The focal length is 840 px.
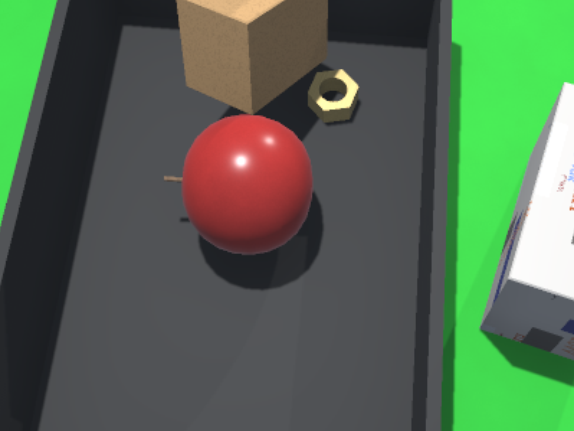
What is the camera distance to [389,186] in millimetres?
469

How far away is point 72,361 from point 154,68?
178mm

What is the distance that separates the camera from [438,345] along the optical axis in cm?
35.7

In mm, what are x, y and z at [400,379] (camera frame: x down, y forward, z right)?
(84, 424, 58)

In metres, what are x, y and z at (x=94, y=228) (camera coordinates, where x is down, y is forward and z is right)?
(0.007, 0.466, -0.104)

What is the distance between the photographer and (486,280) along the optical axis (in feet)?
1.465

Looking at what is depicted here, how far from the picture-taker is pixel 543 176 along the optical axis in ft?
1.258

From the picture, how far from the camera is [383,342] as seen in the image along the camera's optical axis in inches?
17.01

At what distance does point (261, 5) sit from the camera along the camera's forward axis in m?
0.404

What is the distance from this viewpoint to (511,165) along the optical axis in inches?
18.67

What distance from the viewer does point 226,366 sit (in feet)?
1.414

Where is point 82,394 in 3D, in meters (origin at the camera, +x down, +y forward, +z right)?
(0.090, 0.429, -0.102)

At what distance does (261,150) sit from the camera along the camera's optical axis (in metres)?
0.403
